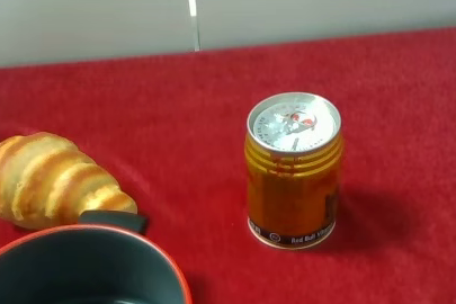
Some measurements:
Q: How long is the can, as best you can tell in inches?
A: about 4.2in
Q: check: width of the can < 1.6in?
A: no
